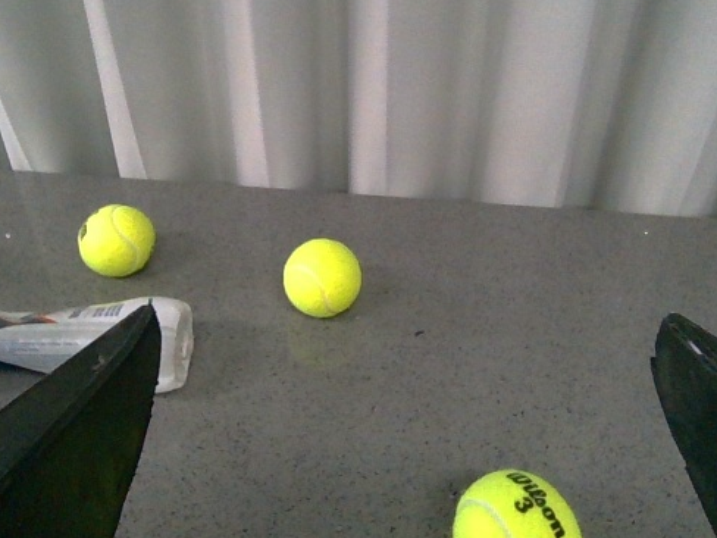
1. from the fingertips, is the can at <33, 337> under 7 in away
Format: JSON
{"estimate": false}
